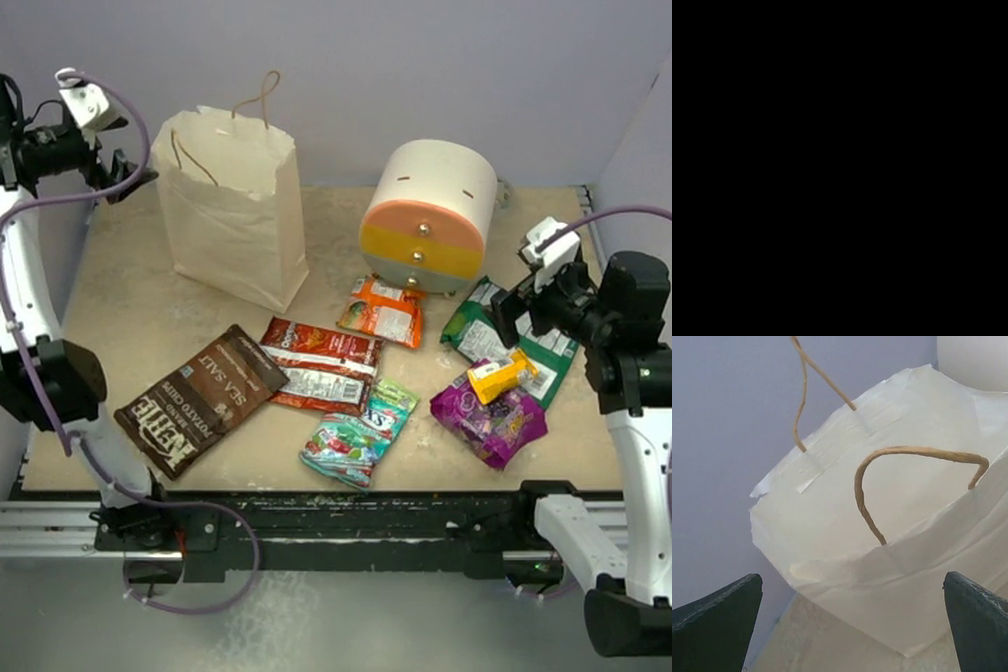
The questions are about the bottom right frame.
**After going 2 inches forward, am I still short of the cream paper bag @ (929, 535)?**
Yes.

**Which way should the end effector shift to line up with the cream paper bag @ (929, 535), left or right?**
Right.

